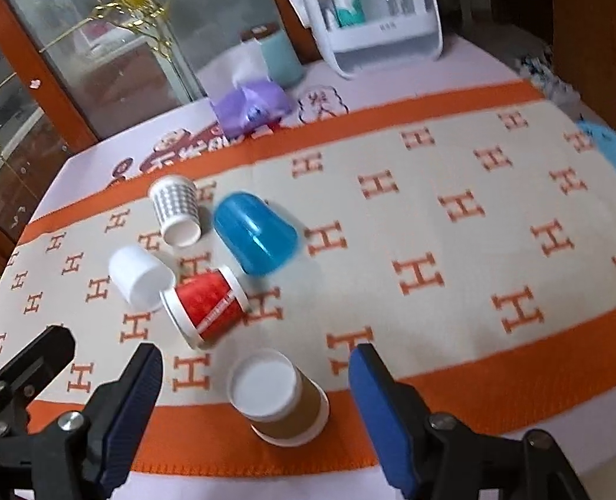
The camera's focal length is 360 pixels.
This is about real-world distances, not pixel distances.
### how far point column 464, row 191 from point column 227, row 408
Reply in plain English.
Around 0.372 m.

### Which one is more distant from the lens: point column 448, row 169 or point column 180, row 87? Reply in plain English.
The farther one is point column 180, row 87.

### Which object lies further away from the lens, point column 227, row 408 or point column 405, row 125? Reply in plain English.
Point column 405, row 125, it's more distant.

